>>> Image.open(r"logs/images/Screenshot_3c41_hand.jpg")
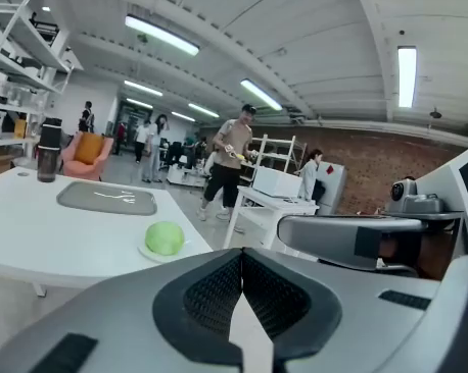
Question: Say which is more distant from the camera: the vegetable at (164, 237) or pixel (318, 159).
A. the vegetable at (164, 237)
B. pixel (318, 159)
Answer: B. pixel (318, 159)

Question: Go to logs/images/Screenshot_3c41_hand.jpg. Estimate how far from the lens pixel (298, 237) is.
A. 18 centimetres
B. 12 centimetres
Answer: B. 12 centimetres

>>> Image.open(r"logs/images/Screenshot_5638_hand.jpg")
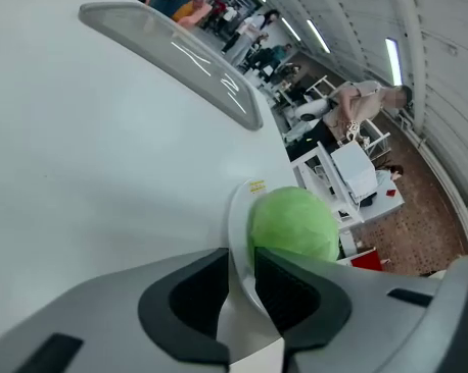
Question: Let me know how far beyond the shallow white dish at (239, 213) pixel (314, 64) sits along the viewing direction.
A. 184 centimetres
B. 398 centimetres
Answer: B. 398 centimetres

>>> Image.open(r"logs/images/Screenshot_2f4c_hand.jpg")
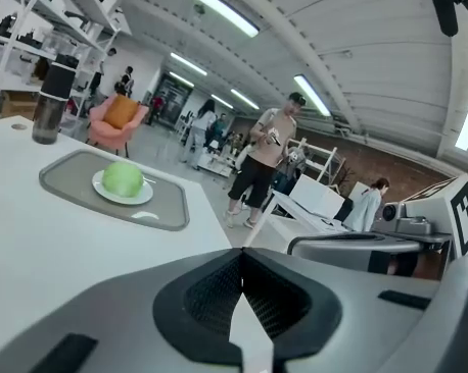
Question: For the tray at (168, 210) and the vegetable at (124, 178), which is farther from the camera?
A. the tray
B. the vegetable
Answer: A. the tray

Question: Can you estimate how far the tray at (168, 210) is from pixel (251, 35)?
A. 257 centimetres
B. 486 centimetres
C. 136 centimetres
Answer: A. 257 centimetres

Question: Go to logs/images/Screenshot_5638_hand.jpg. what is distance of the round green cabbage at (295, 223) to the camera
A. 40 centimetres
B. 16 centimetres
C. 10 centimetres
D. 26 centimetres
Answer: C. 10 centimetres

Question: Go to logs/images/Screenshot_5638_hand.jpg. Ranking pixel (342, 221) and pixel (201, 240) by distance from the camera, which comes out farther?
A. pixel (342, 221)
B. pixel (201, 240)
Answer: A. pixel (342, 221)

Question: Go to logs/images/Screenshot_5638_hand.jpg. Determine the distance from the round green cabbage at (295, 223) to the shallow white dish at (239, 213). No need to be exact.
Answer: 5 centimetres.

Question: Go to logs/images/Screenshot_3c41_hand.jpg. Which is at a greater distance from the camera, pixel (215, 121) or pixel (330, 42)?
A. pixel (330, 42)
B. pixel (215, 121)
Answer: B. pixel (215, 121)

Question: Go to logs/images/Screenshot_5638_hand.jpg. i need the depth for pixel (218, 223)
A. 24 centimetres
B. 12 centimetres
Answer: B. 12 centimetres

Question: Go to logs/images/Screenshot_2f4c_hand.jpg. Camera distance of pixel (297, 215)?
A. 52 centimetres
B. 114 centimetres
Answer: B. 114 centimetres

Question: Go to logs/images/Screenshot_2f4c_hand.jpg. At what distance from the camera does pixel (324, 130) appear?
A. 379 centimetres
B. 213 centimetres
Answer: A. 379 centimetres

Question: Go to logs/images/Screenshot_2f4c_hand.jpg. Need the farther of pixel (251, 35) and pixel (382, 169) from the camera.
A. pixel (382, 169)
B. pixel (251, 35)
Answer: A. pixel (382, 169)

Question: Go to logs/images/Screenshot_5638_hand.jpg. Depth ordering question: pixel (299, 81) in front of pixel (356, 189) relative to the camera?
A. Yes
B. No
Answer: B. No

